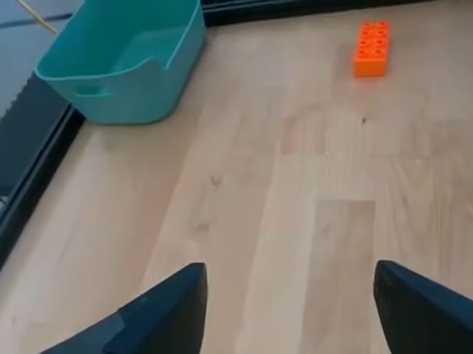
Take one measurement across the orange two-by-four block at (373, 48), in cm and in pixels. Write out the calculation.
Physical span ≈ 3.2 cm
Edges: (355, 47), (387, 50)
Span in pixels = sqrt((387 - 355)^2 + (50 - 47)^2) = 32 px
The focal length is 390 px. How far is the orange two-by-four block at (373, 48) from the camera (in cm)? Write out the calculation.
Depth = focal length * physical span / span in pixels = 390 * 3.2 / 32 = 39.0 cm
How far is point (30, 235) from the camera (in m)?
0.386
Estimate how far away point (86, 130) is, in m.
0.457
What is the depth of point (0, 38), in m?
2.711
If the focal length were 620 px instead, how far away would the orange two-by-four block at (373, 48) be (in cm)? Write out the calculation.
Depth = focal length * physical span / span in pixels = 620 * 3.2 / 32 = 62.0 cm
